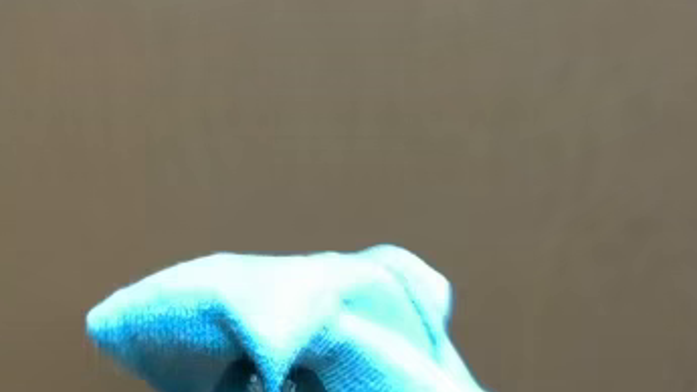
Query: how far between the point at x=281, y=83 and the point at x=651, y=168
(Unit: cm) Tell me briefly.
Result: It's about 23.8 cm.
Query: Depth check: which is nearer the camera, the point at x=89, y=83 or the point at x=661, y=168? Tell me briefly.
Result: That would be the point at x=89, y=83.
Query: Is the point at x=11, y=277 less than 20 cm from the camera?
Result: No
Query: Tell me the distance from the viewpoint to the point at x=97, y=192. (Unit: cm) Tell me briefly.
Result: That's 37.6 cm.
